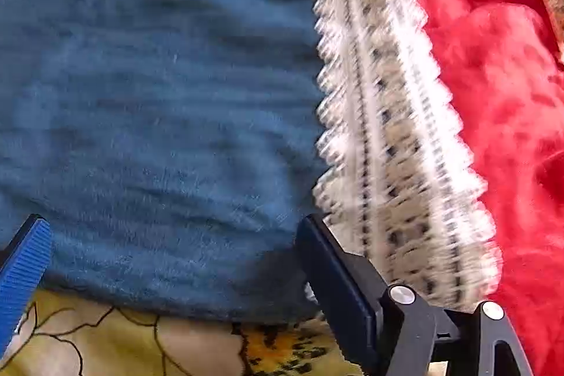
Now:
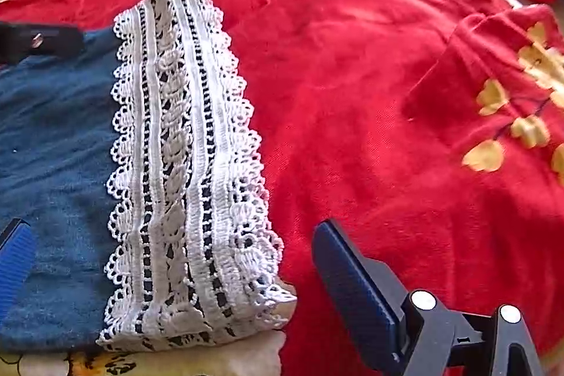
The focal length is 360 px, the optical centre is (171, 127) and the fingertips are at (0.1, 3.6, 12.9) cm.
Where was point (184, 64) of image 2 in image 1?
[399, 51]
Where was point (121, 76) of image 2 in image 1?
[324, 32]
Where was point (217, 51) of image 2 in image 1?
[425, 52]
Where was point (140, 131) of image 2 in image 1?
[353, 100]
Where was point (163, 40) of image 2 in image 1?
[370, 16]
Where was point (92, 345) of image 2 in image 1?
[284, 323]
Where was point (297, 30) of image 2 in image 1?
[470, 64]
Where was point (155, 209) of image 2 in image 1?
[374, 190]
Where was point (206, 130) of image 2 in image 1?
[429, 128]
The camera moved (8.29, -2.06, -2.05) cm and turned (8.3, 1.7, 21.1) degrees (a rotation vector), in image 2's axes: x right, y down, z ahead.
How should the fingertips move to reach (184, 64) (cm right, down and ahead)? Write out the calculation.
Same point in image 1: (399, 51)
Lens distortion: too large to triangulate
Estimated depth ≈ 18.4 cm
Right of the camera = (x - centre x) · depth / focal length = (184 - 171) · 18.4 / 360 = 0.7 cm
Down from the camera = (y - centre y) · depth / focal length = (64 - 127) · 18.4 / 360 = -3.2 cm
Offset = (right, down, depth) - fingertips = (0.7, -3.2, 18.4) - (0.1, 3.6, 12.9) = (0.6, -6.8, 5.5) cm
Would closing now pinch that exact spot? no
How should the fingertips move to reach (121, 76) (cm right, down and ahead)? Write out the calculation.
Same point in image 1: (324, 32)
Lens distortion: significant, but it mostly cancels in the depth
Corrected for the turn = (324, 32) rotated by (-8.3, -1.7, -21.1) degrees = (274, 42)
Shift in x = 274 - 121 = 153 px
Pixels from centre = 274 - 171 = 103 px
Depth = (focal length · move right - pixels from centre · move ahead) / shift = (360 · 8.29 - 103 · (-2.05)) / 153 = (2984.4 - (-211.15)) / 153 = 3195.55 / 153 = 20.9 cm
Right of the camera = (x - centre x) · depth / focal length = (121 - 171) · 20.9 / 360 = -2.9 cm
Down from the camera = (y - centre y) · depth / focal length = (76 - 127) · 20.9 / 360 = -3.0 cm
Offset = (right, down, depth) - fingertips = (-2.9, -3.0, 20.9) - (0.1, 3.6, 12.9) = (-3.0, -6.6, 8.0) cm
Would closing now pinch that exact spot? no
